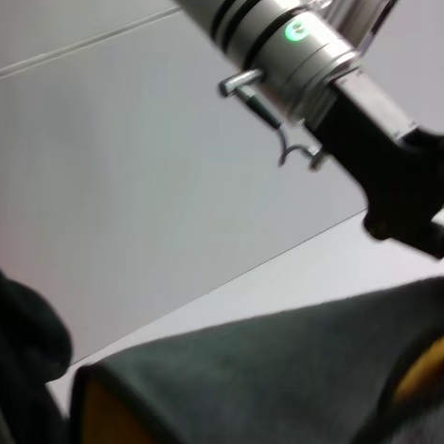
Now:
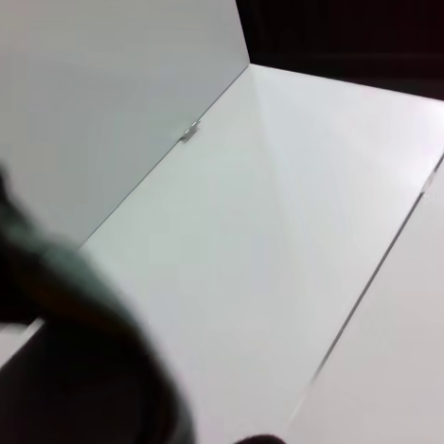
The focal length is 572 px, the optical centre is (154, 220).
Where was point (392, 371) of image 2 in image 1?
out of view
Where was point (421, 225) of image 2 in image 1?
out of view
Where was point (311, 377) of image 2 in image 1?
out of view
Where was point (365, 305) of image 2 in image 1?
out of view
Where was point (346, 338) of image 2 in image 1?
out of view
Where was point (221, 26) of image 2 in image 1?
out of view
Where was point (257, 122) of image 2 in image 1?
out of view
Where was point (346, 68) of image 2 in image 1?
out of view
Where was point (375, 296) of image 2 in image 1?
out of view
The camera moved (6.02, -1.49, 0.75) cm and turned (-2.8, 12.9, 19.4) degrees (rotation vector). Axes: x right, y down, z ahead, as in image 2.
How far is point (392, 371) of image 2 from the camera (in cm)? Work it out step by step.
In image 1: out of view, so can't triangulate
Estimated depth ~ 62.5 cm
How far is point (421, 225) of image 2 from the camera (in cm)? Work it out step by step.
In image 1: out of view, so can't triangulate
Estimated depth ~ 74.1 cm
